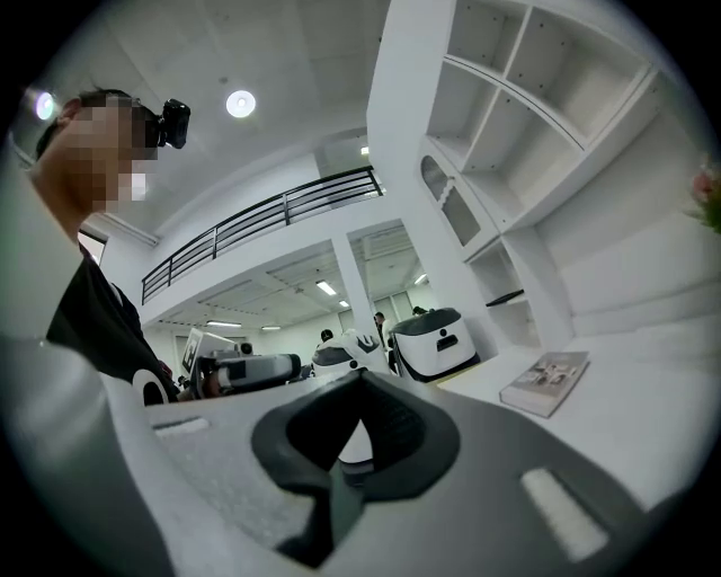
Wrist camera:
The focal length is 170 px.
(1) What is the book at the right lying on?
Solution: A white surface
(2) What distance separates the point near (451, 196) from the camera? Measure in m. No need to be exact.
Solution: Around 0.7 metres.
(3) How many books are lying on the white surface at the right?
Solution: One
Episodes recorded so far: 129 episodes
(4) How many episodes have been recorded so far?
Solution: So far, 129 episodes have been recorded.
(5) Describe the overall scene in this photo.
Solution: A fisheye view shows a bright, mostly white room with a shelving unit on the right and a balcony with a dark railing above. A person in a dark top, with a device strapped to the head and a blurred face, stands on the left. White and black equipment and a few other people can be seen in the background.
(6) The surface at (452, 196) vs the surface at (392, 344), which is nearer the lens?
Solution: The surface at (452, 196) is closer to the camera.
